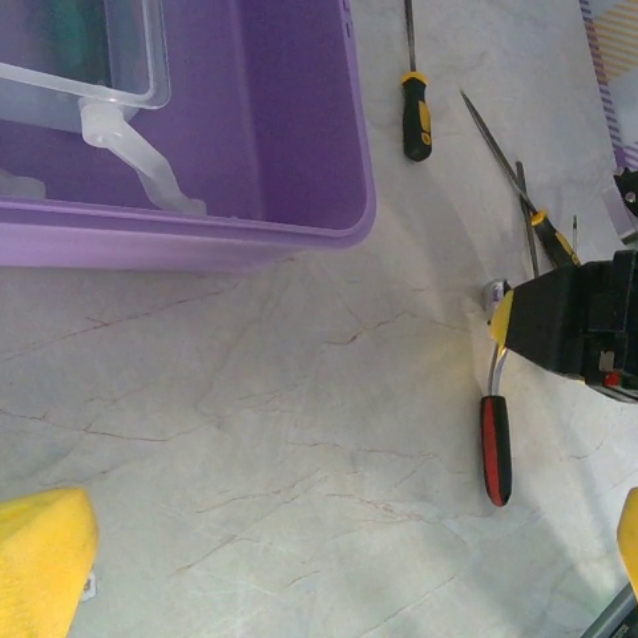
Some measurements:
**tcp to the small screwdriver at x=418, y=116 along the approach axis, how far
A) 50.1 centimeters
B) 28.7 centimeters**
B) 28.7 centimeters

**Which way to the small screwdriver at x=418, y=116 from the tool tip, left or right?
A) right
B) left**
A) right

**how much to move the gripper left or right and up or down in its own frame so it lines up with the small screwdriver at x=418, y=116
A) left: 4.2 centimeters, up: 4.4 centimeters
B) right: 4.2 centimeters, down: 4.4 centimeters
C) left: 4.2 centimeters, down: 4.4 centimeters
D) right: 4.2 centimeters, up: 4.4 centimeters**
D) right: 4.2 centimeters, up: 4.4 centimeters

